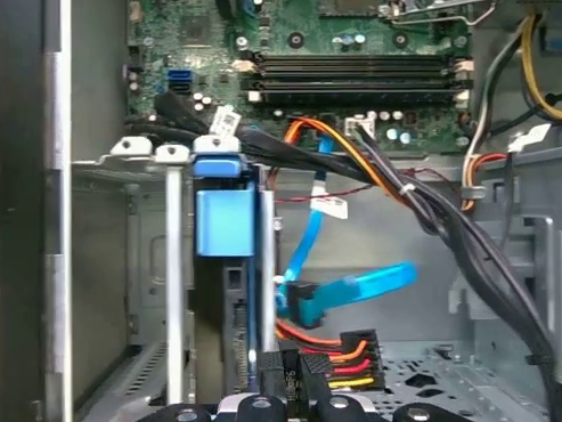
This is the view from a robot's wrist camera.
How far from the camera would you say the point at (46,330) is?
Depth: 6.4 inches.

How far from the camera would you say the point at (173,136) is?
Depth: 10.4 inches.

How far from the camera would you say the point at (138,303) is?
Depth: 13.0 inches.

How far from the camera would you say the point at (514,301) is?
Depth: 8.8 inches.

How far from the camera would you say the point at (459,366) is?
Depth: 12.6 inches.

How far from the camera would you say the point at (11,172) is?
Depth: 6.3 inches.

